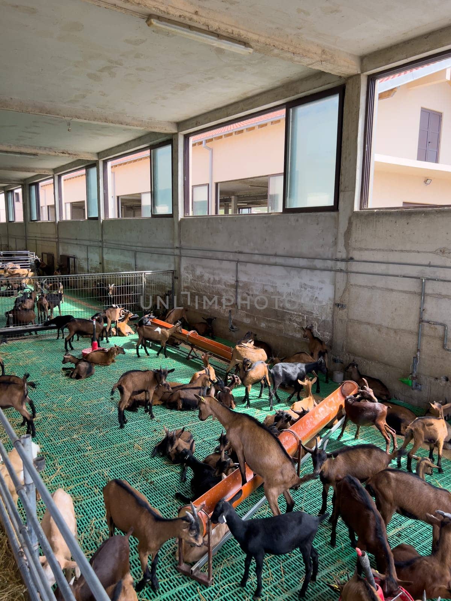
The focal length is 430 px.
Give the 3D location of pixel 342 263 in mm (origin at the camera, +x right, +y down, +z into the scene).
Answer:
(1936, -604, 7141)

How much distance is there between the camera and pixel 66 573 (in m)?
2.84

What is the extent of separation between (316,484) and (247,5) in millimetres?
5471

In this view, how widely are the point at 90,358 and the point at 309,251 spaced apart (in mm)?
4267

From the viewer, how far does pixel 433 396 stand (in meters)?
6.01

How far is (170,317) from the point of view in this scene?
32.9 feet

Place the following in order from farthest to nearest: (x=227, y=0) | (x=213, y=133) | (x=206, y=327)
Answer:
(x=213, y=133) → (x=206, y=327) → (x=227, y=0)

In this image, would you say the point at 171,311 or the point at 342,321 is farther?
the point at 171,311

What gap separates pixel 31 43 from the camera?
637 centimetres

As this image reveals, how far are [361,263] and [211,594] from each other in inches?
203

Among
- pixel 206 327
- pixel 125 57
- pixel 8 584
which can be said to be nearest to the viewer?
pixel 8 584

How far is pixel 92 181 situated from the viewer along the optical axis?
55.2ft

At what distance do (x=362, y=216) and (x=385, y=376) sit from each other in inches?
98.6

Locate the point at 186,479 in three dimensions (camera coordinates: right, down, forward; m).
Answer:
(-0.39, 1.79, 4.33)

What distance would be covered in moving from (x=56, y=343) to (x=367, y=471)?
7.23 m

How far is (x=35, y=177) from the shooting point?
23.3 metres

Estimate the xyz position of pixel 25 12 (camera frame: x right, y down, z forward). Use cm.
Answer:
(-250, -359, 540)

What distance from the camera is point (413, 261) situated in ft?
20.1

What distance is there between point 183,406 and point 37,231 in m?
20.6

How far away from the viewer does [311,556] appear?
312 centimetres

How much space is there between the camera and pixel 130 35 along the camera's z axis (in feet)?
19.9

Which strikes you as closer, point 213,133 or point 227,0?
point 227,0

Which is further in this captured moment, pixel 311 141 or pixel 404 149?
pixel 404 149
